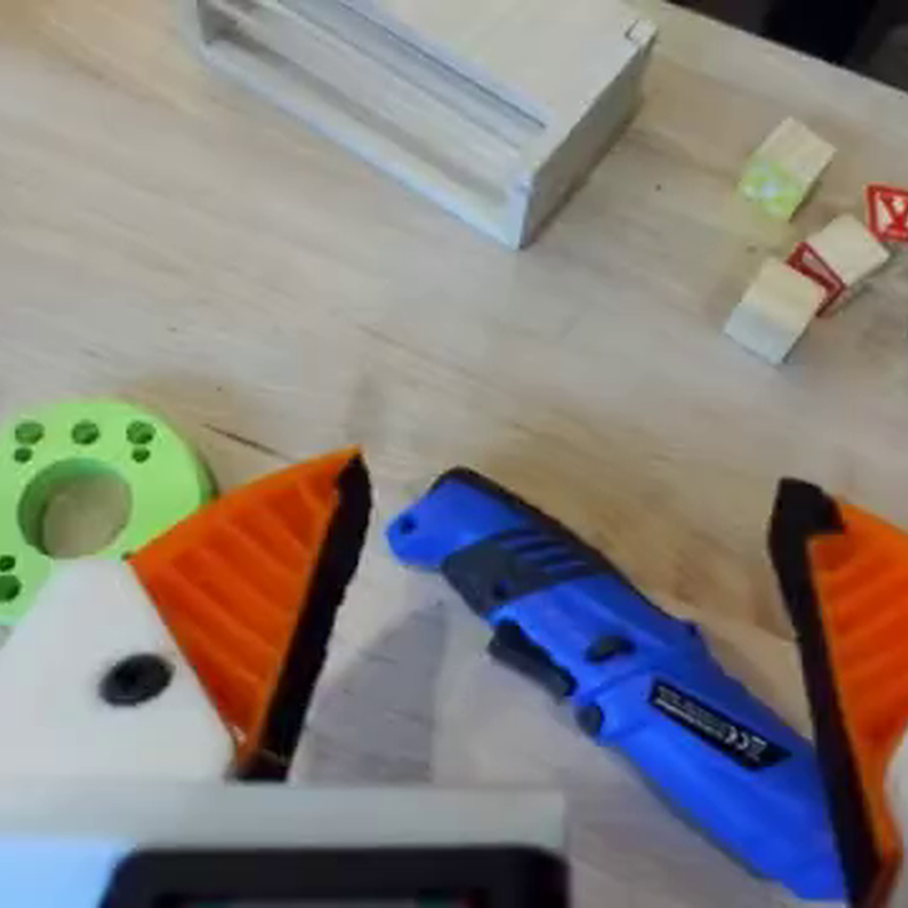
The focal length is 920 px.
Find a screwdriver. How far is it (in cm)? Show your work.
Position in the image: (616, 677)
Endpoints: (590, 738), (689, 624)
Size in pixels = √((689 - 590)² + (738 - 624)²) = 151 px
Real size ≈ 5.2 cm
Depth = focal length · real size / size in pixels = 920 · 5.2 / 151 = 31.7 cm
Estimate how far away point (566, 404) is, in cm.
39.5
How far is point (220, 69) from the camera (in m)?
0.434
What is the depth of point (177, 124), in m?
0.420
